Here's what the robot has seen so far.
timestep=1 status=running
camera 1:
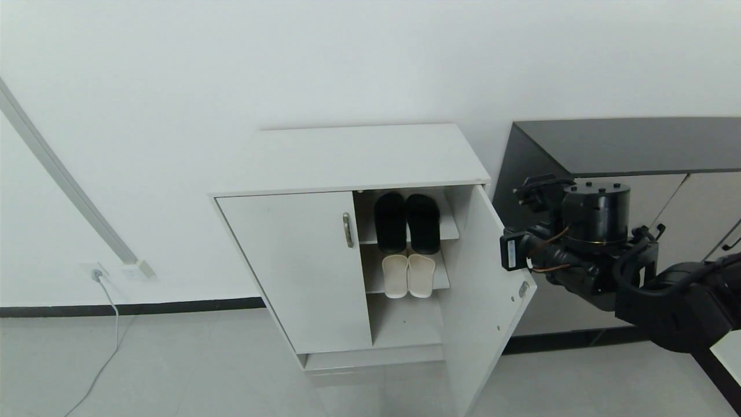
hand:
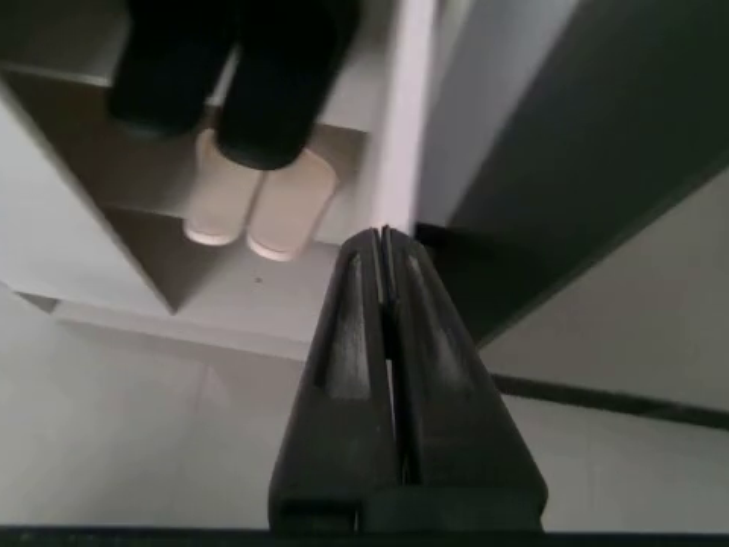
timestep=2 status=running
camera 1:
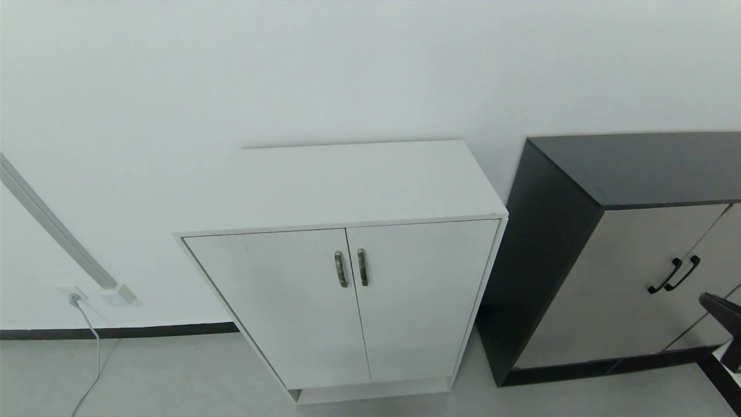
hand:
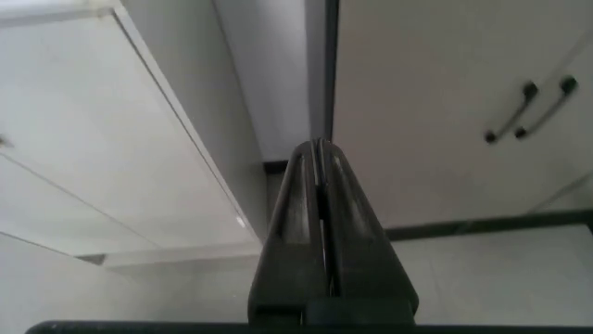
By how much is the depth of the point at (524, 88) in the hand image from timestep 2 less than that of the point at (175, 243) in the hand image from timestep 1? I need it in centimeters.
44.9 cm.
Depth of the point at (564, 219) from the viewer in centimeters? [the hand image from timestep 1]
51.2 cm.
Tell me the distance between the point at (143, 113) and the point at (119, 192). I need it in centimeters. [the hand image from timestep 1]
26.9 cm.
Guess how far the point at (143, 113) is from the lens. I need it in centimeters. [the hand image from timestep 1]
39.8 cm.
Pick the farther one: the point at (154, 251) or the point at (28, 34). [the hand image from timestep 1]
The point at (154, 251).
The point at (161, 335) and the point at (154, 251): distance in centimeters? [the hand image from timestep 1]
15.2 cm.
